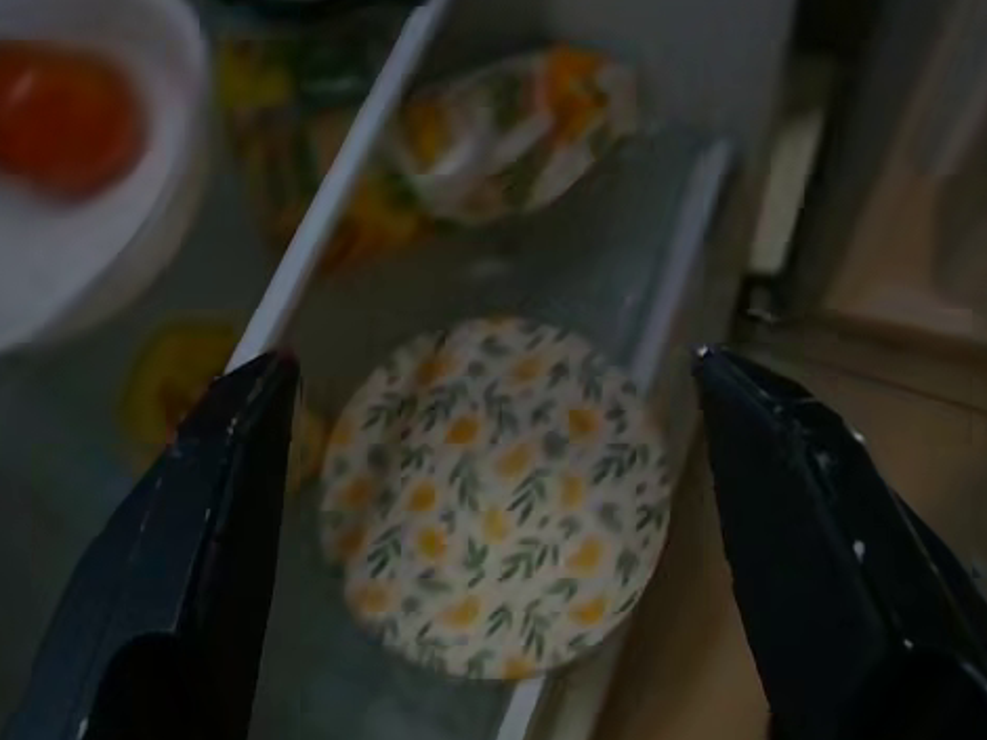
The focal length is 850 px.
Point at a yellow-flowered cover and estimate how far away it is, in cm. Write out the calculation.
Pixel: (498, 463)
Opposite edges: (495, 320), (495, 677)
Size in pixels = 677 - 320 = 357 px
Real size ≈ 12.2 cm
Distance = focal length · real size / size in pixels = 850 · 12.2 / 357 = 29.0 cm
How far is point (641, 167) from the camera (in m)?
0.349
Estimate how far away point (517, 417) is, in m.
0.302
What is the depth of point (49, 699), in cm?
6.2
